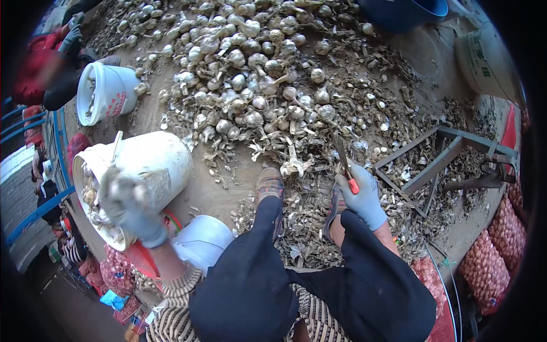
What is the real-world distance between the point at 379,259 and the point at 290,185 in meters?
0.40

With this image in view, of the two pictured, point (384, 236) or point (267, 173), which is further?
point (267, 173)

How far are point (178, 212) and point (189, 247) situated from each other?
275 millimetres

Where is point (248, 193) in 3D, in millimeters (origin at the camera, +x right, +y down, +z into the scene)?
(-64, 82, 625)

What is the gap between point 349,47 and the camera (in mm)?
387

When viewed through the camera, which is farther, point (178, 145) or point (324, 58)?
point (178, 145)

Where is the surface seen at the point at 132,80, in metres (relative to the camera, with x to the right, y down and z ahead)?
(-0.574, -0.389, 0.515)

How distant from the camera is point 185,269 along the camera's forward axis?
1.010 ft

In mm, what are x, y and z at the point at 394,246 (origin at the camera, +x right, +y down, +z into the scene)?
(292, 172, 292)

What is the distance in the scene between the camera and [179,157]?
1.822 ft

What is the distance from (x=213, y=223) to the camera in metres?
0.68

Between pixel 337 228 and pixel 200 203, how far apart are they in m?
0.54

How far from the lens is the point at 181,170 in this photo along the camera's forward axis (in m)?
0.57

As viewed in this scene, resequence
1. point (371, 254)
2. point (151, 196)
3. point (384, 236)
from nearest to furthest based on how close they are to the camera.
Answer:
1. point (371, 254)
2. point (384, 236)
3. point (151, 196)

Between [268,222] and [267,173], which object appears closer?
[268,222]

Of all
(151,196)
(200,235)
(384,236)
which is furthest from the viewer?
(200,235)

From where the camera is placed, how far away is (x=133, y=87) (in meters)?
0.52

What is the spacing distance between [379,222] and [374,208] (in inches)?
1.39

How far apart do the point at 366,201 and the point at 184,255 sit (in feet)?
1.70

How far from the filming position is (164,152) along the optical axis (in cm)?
50.1

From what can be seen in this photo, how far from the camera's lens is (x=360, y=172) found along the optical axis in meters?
0.33

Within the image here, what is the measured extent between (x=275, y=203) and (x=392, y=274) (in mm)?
275

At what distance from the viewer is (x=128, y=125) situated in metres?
0.66
